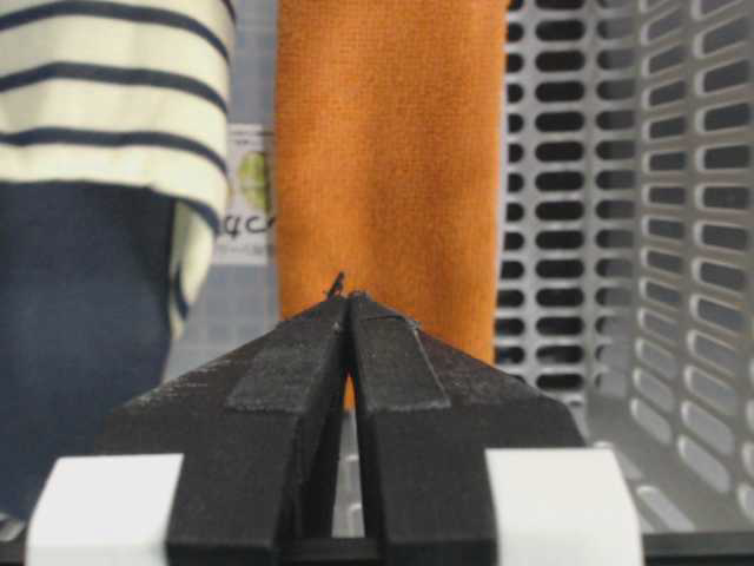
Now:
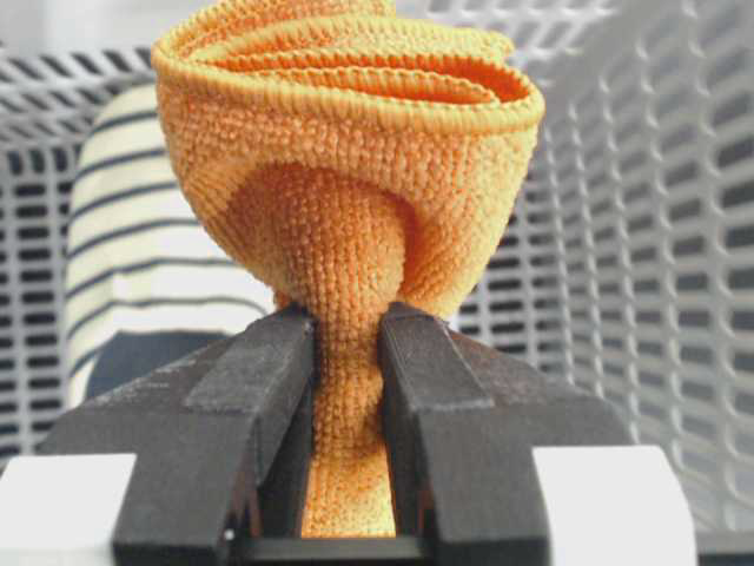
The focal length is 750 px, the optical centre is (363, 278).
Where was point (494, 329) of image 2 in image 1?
[540, 211]
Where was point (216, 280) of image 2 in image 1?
[137, 98]
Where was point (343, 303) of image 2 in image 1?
out of view
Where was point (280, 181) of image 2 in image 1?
out of view
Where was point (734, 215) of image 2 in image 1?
out of view
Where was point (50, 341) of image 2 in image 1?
out of view
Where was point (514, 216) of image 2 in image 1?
[580, 55]
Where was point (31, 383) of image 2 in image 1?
out of view
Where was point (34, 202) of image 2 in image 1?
out of view
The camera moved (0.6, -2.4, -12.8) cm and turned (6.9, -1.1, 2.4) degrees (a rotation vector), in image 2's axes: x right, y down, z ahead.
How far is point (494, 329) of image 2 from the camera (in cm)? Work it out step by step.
Same point in image 1: (540, 211)
Lens distortion: small
With the camera's turn undone = (540, 211) rotated by (-6.9, 1.1, -2.4) degrees = (553, 294)
Parallax in x = 553 - 494 = 59 px
Pixels from centre = 553 - 363 = 190 px
Depth = (focal length * move right - pixels from centre * move ahead) / parallax = (750 * 0.6 - 190 * (-12.8)) / 59 = (450 - (-2432)) / 59 = 2882 / 59 = 48.8 cm
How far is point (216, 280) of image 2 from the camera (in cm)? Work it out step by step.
Same point in image 1: (137, 98)
Lens distortion: small
With the camera's turn undone = (137, 98) rotated by (-6.9, 1.1, -2.4) degrees = (152, 201)
Parallax in y = 201 - 280 = -79 px
Pixels from centre = 201 - 278 = -77 px
Depth = (focal length * move down - pixels from centre * move ahead) / parallax = (750 * (-2.4) - (-77) * (-12.8)) / (-79) = (-1800 - 985.6) / (-79) = -2785.6 / (-79) = 35.3 cm
